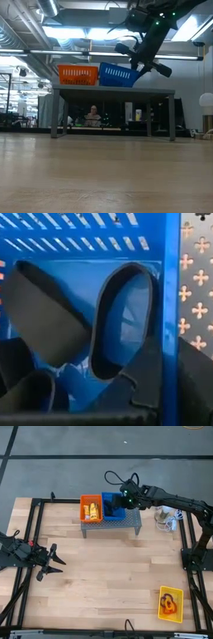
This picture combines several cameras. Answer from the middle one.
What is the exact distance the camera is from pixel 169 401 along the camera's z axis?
0.09 meters

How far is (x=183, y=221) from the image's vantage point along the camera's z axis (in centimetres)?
13.9

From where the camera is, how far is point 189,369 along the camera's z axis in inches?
3.07

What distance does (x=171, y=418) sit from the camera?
0.09m

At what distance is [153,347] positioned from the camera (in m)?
0.09

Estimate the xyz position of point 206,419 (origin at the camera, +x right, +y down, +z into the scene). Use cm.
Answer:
(2.2, 2.2, 6.4)

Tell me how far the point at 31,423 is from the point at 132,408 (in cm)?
2.8

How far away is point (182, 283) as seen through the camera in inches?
5.45

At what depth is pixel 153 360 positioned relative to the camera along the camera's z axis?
0.272 feet

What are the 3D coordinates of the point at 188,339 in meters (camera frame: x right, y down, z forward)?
(0.038, 0.009, 0.136)

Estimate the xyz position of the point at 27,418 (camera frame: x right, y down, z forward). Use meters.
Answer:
(-0.009, 0.012, 0.037)

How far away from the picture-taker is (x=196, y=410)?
0.07m

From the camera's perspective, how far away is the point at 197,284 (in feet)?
0.44
